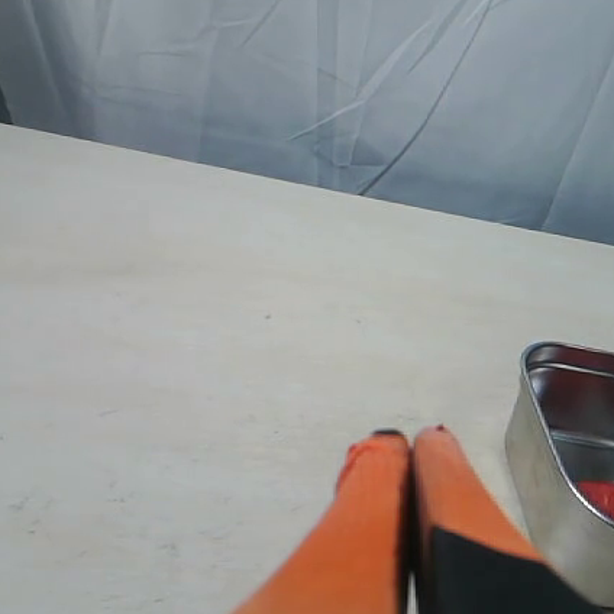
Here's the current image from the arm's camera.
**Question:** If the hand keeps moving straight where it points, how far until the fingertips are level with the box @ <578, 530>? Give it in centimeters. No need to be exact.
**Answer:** Still 17 cm.

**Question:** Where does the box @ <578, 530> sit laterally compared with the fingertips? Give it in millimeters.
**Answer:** From here, 80 mm to the right.

